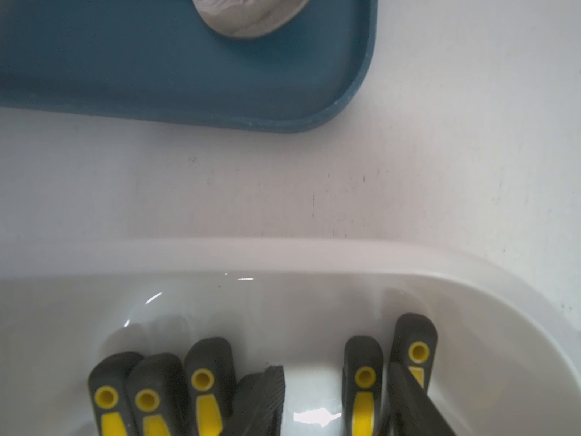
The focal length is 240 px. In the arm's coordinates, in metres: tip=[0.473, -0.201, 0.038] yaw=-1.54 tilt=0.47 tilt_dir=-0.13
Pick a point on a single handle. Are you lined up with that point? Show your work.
Single handle: at (364, 377)
Where the gripper would land: (315, 346)
Error right in the image: about 0.017 m
Error up in the image: about -0.004 m
Image right, in the arm's axes = (cos(yaw), sin(yaw)) = (cos(-1.54), sin(-1.54)) = (0.031, -1.000)
Image up, in the arm's axes = (-sin(yaw), cos(yaw)) = (1.000, 0.031)
Move = error right * image right + error up * image up = 0.017 * (0.031, -1.000) + (-0.004) * (1.000, 0.031) = (-0.003, -0.017) m
Goal = tip + move = (0.473, -0.201) + (-0.003, -0.017) = (0.470, -0.218) m
Length of the move = sqrt((-0.003)^2 + (-0.017)^2) = 0.017 m
Lined up (within 0.02 m)? 0.017 < 0.02, so yes
